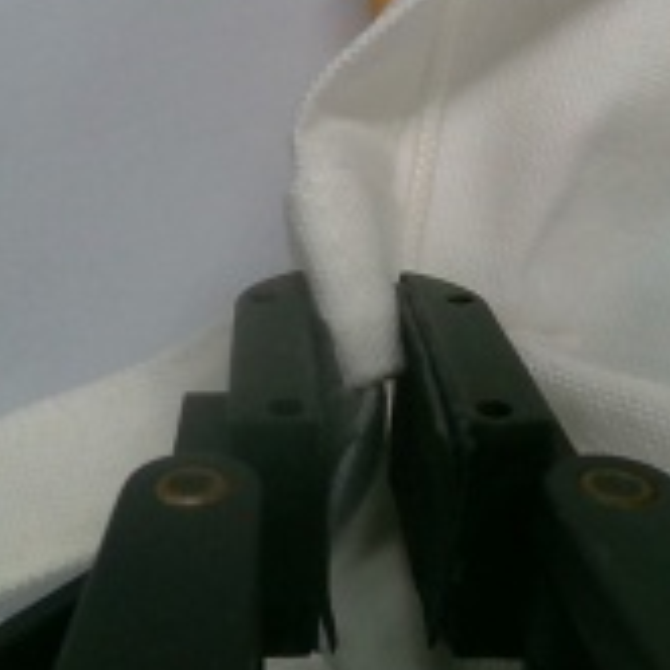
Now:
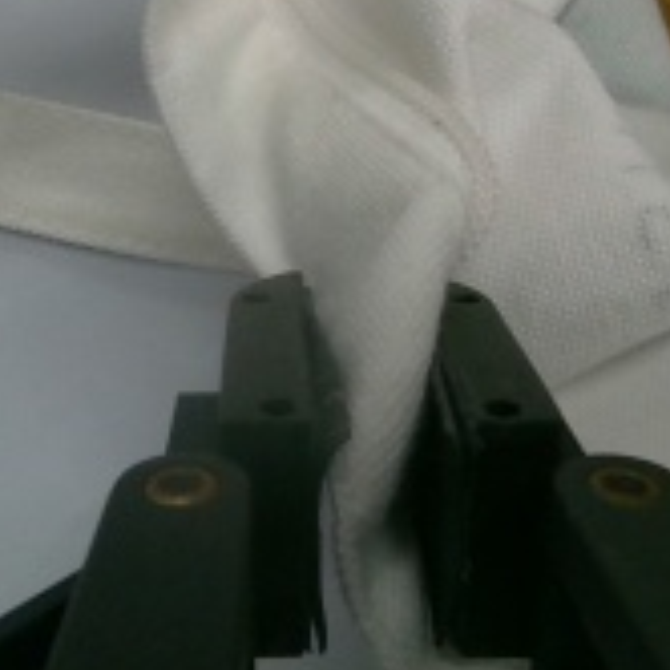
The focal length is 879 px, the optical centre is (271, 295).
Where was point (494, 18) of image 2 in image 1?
out of view
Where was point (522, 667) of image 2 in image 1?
on the gripper
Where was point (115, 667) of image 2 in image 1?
on the gripper
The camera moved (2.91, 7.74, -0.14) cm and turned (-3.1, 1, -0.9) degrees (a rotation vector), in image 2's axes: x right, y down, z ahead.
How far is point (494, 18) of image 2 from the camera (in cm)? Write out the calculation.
Match in image 1: out of view, so can't triangulate
Estimated depth: about 9.8 cm
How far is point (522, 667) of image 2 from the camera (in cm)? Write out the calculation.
Match in image 1: it moves with the camera, so can't triangulate
Estimated depth: about 8.3 cm
